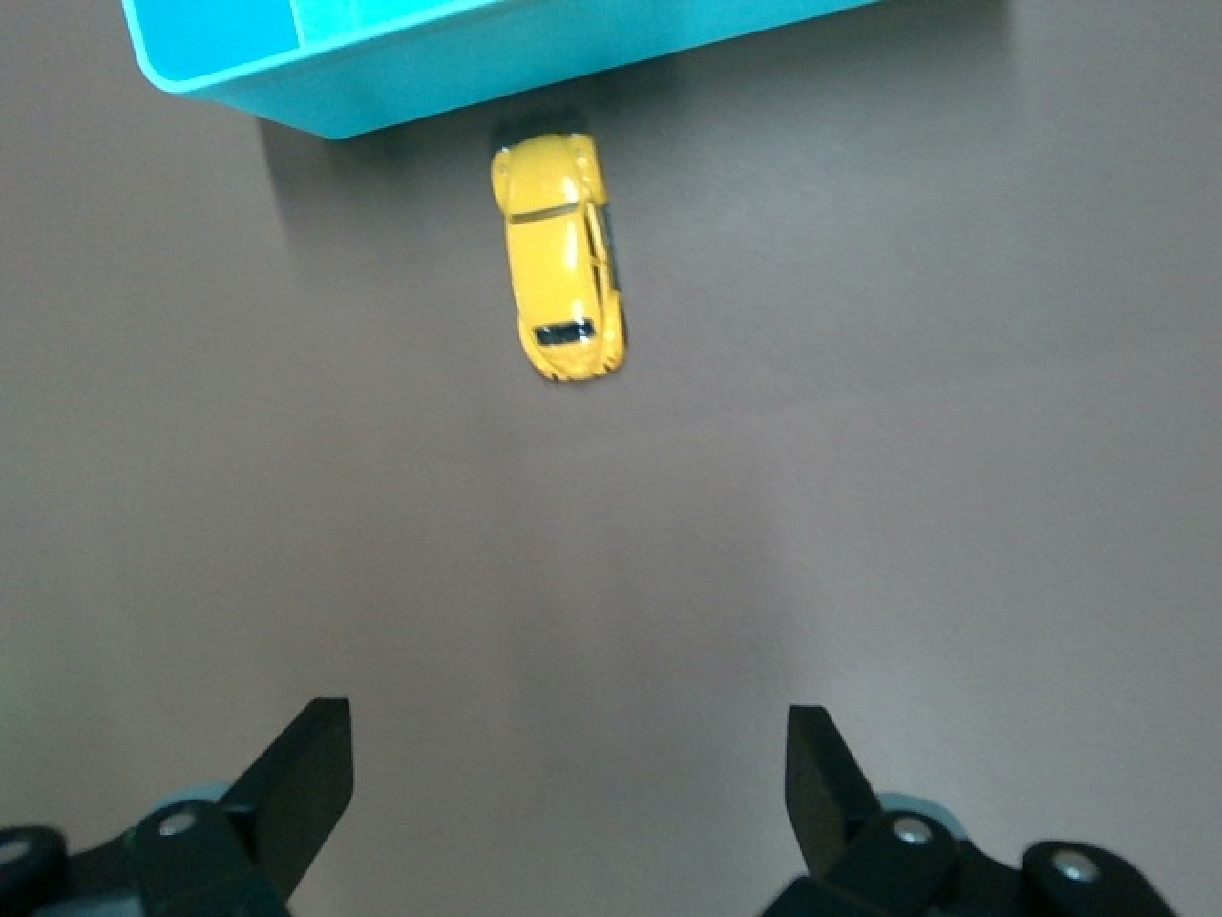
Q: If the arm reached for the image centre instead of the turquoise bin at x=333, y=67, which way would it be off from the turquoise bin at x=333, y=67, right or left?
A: Right.
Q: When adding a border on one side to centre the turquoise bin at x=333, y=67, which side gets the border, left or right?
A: Left.
